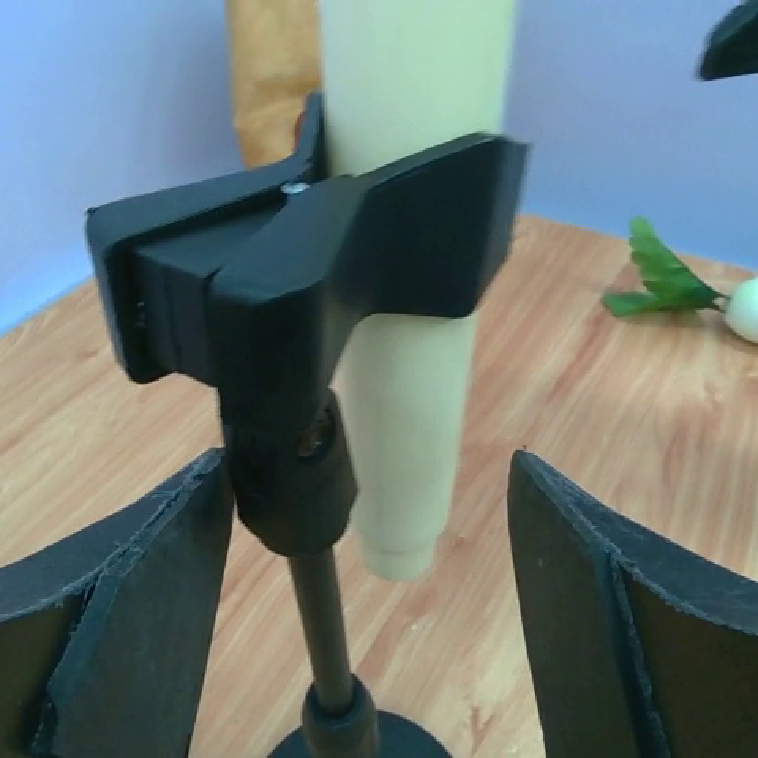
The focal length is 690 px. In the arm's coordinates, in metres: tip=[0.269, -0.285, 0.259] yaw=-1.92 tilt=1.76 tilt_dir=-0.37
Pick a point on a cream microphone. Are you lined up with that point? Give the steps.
Cream microphone: at (403, 419)
Spot straight below the gripper: (369, 465)
Offset right in the picture ≈ 0.008 m
Offset up in the picture ≈ 0.011 m
Picture right, in the arm's axes = (cos(yaw), sin(yaw)) = (cos(-1.92), sin(-1.92)) = (-0.342, -0.940)
Picture up, in the arm's axes = (-sin(yaw), cos(yaw)) = (0.940, -0.342)
Move = offset right × picture right + offset up × picture up = 0.008 × (-0.342, -0.940) + 0.011 × (0.940, -0.342) = (0.008, -0.011) m
Target = tip + move = (0.269, -0.285) + (0.008, -0.011) = (0.277, -0.296) m
Length of the move = √(0.008² + (-0.011)²) = 0.014 m
Lined up (within 0.02 m)? 0.014 < 0.02, so yes
